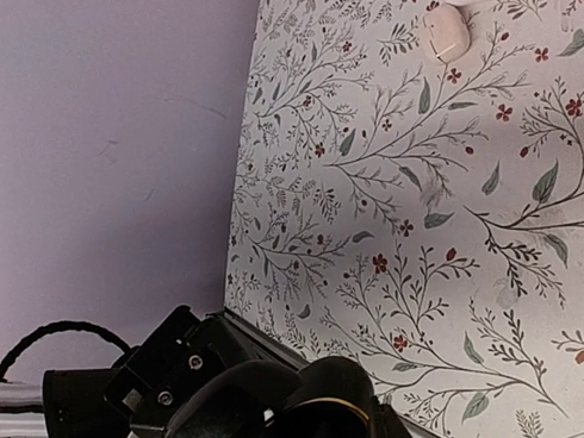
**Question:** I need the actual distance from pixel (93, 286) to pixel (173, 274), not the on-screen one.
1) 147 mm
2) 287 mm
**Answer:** 1

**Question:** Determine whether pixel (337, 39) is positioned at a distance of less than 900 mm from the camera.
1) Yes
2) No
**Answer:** 1

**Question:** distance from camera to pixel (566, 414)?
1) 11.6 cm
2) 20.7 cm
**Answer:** 2

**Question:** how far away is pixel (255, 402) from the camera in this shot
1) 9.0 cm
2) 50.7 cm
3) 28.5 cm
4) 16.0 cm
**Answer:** 1

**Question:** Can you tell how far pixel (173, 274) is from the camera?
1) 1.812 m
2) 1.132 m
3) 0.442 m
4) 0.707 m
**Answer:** 4

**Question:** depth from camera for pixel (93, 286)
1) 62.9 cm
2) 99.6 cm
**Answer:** 1

